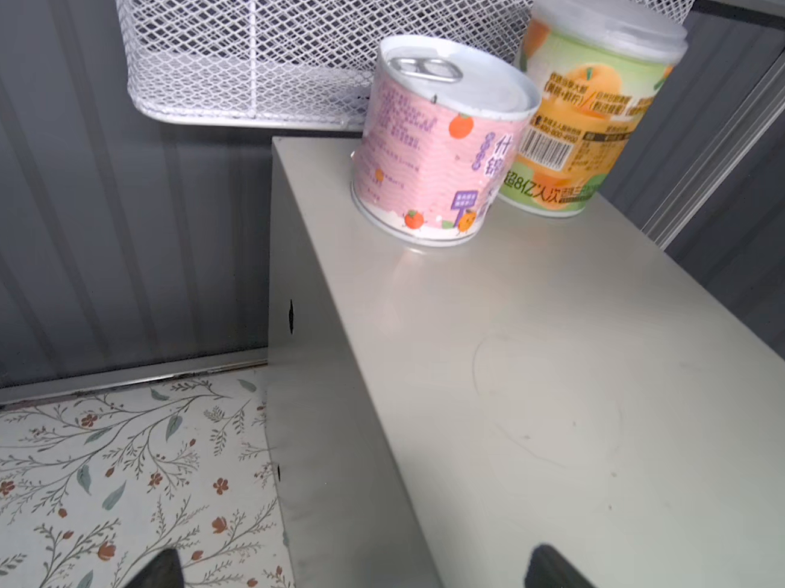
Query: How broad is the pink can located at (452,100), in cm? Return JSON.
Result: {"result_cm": 6.8}
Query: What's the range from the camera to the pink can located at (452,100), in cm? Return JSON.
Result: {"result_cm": 16.1}
